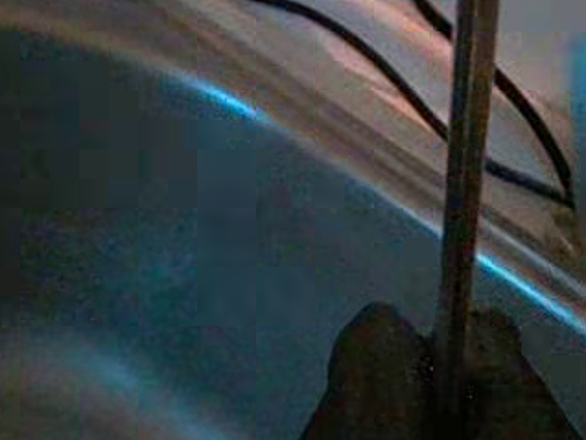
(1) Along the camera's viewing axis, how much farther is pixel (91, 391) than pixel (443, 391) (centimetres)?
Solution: 28cm
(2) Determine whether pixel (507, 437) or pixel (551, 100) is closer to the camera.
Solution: pixel (507, 437)
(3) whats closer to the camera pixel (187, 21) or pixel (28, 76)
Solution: pixel (28, 76)
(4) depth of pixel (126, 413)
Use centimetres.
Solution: 36cm
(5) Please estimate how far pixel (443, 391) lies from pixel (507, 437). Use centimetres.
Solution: 1cm
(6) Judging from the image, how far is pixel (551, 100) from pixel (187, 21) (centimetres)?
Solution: 17cm
